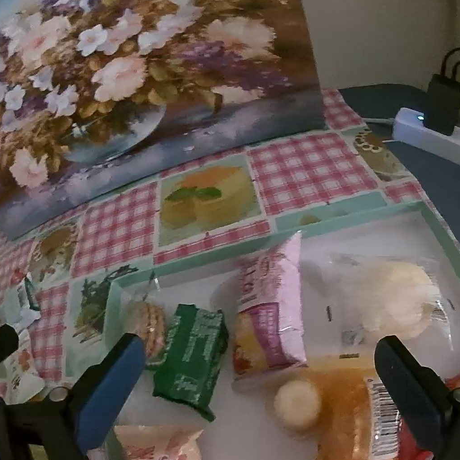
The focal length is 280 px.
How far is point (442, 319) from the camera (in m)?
0.15
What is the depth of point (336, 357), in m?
0.16
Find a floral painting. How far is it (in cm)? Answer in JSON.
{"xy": [131, 58], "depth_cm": 24.5}
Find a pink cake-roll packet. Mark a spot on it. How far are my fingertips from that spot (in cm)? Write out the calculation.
Where the fingertips would meet: pixel (259, 330), depth: about 12.9 cm
Pink cake-roll packet: pixel (269, 322), depth: about 16.3 cm
Forward = object depth - fingertip depth = 16.3 - 12.9 = 3.4 cm
Right of the fingertips: about 0.6 cm
Down from the fingertips: about 0.4 cm
Total distance = sqrt(forward^2 + right^2 + down^2) = sqrt(3.4^2 + 0.6^2 + 0.4^2) = 3.5 cm
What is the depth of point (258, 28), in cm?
24.5
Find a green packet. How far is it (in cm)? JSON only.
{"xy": [196, 342], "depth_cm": 18.3}
